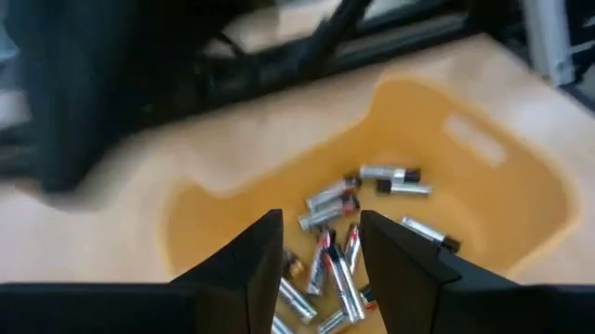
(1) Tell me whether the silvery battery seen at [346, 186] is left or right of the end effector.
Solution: Right.
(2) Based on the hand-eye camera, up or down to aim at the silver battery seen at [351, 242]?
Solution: Down.
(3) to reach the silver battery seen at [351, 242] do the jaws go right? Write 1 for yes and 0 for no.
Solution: 1
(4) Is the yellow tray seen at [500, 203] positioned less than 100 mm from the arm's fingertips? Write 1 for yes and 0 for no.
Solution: 0
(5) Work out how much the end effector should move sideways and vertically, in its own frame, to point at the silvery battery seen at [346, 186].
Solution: Right by 28 mm and down by 43 mm.
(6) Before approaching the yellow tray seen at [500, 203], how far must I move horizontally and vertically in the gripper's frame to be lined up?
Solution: Right by 139 mm and down by 44 mm.
